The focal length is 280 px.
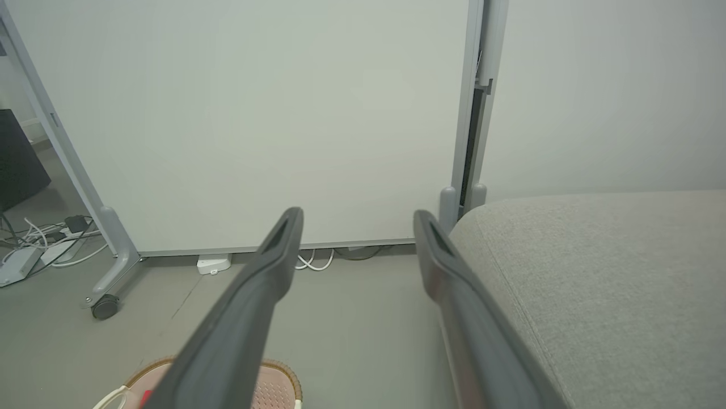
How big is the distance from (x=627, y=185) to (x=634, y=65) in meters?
0.322

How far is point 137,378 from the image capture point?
419 mm

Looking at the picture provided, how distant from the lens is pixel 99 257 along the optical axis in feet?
3.109

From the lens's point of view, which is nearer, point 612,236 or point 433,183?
point 612,236

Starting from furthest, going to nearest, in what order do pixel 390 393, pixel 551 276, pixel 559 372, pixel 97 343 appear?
pixel 97 343 → pixel 390 393 → pixel 551 276 → pixel 559 372

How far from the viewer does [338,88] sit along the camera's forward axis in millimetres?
603

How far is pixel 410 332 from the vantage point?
635 millimetres

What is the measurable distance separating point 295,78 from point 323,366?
615mm

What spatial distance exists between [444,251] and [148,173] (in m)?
0.846

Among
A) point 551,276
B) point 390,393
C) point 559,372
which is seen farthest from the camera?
point 390,393

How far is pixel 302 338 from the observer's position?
63.9 centimetres

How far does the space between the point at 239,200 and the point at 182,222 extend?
19.4 centimetres

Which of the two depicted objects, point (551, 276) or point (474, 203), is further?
point (474, 203)

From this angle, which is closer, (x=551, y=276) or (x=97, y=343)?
(x=551, y=276)

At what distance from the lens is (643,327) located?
0.223 m

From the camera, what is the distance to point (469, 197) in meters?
0.746

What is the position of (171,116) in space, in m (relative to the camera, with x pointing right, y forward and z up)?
(-0.438, 0.630, 0.197)

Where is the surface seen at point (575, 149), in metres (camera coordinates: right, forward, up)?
(0.535, 0.675, 0.132)

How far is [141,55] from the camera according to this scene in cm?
56.6

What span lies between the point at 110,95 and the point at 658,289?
0.980 metres

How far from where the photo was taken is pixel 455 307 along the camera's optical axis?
0.070m

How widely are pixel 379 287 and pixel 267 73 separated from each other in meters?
0.592

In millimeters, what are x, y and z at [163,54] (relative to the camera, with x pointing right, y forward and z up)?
(-415, 566, 311)
